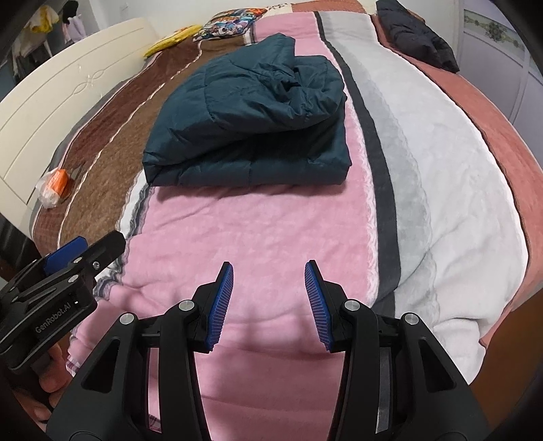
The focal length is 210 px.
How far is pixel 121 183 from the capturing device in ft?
1.08

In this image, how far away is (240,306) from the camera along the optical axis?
0.20 m

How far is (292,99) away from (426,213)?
0.718 feet

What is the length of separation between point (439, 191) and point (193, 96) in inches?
14.19

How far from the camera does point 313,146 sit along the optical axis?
0.752ft

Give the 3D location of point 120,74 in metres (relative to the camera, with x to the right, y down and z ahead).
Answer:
(-0.979, -0.938, 0.825)

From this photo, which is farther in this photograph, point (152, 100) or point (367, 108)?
point (152, 100)

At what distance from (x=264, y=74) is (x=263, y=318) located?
271mm

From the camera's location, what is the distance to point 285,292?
0.20 m

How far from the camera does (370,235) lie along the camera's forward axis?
21.4 centimetres

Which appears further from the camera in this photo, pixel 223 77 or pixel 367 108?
pixel 367 108

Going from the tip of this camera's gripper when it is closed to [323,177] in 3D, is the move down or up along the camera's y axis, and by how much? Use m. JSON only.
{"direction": "up", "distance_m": 0.081}

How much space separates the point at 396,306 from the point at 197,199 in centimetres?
27.8

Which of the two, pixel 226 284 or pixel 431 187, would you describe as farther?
pixel 431 187

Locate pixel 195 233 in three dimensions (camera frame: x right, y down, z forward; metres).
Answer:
(-0.095, 0.020, 0.249)

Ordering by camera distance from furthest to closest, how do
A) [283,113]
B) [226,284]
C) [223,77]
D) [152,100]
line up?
[152,100] → [223,77] → [283,113] → [226,284]

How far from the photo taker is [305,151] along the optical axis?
0.23m

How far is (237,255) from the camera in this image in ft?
0.75

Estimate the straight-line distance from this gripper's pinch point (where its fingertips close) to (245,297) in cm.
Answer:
9.0

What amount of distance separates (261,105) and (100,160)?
0.51 m

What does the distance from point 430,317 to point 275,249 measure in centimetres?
19.3

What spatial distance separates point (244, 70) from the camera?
0.22 meters

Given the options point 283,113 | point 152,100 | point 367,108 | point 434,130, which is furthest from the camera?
point 152,100

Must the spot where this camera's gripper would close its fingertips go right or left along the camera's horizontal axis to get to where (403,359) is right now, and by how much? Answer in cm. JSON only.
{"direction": "right", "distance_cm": 4.8}

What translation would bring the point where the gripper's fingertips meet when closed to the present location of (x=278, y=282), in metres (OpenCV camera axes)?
(0.008, 0.030, 0.076)

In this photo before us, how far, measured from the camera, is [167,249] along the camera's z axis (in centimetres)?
24.4

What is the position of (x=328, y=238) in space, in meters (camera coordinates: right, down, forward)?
(0.063, 0.023, 0.219)
